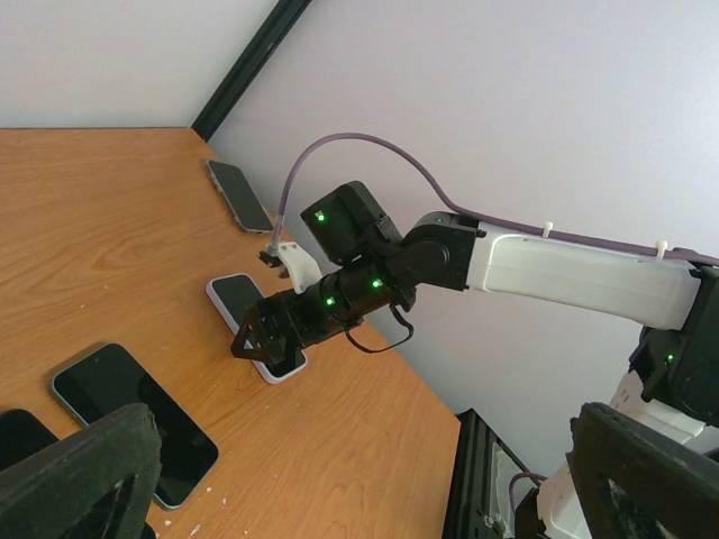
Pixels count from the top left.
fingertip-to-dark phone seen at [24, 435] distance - 0.331m
